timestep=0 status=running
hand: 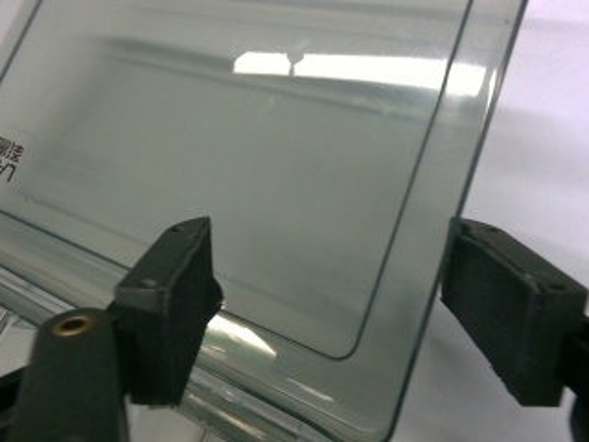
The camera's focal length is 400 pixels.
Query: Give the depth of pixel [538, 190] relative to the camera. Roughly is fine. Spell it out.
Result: Thirteen centimetres.
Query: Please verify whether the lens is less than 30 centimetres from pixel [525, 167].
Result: Yes.
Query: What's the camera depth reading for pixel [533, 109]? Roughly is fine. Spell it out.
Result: Fourteen centimetres.
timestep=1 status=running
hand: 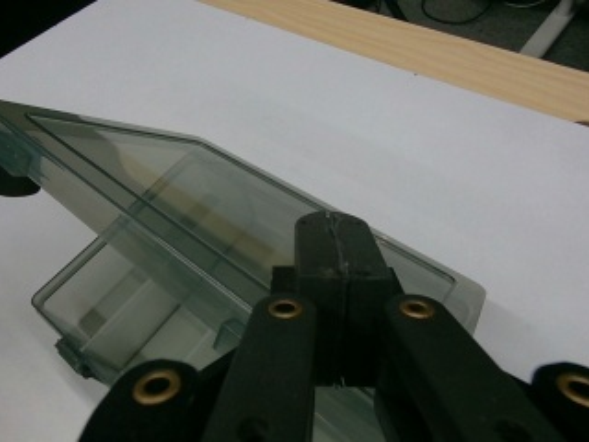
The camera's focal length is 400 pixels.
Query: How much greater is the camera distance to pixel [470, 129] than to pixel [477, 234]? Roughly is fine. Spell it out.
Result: Five centimetres.
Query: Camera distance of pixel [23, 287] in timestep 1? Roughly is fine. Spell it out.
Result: Twenty-seven centimetres.
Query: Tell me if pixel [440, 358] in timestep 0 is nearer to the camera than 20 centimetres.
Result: Yes.
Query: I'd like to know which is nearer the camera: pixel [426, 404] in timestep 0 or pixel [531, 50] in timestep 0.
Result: Pixel [426, 404] in timestep 0.
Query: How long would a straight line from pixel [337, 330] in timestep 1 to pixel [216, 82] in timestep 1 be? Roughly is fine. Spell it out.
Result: Thirty-four centimetres.
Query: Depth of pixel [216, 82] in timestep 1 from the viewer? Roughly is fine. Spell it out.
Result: Thirty-eight centimetres.
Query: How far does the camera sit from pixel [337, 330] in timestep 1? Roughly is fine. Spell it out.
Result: Eight centimetres.
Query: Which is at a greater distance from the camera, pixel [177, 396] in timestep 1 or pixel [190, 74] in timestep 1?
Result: Pixel [190, 74] in timestep 1.
